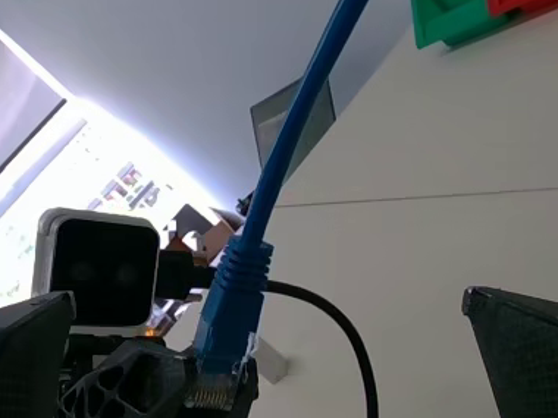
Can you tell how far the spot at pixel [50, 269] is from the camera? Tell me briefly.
Estimated at 20.2 cm.

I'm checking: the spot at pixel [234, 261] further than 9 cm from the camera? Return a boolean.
true

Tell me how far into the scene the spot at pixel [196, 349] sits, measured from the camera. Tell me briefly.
12.0 cm, roughly.

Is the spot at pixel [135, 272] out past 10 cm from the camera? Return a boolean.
true

